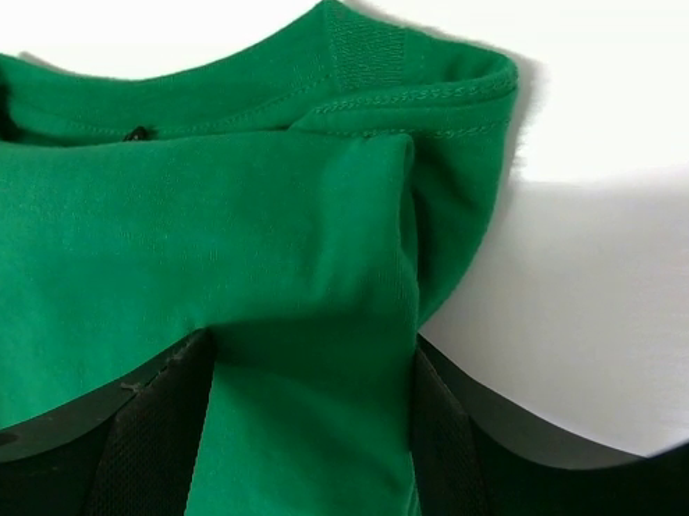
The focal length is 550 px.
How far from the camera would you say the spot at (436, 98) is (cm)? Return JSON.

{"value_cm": 12.3}

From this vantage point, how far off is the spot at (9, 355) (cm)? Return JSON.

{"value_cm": 18.3}

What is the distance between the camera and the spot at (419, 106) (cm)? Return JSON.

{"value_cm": 12.5}

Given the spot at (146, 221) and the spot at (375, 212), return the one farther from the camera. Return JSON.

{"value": "spot at (146, 221)"}

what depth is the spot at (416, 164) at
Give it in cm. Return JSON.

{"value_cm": 12.9}

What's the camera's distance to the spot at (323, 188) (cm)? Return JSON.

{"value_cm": 12.9}

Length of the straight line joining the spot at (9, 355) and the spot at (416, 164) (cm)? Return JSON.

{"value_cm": 15.4}

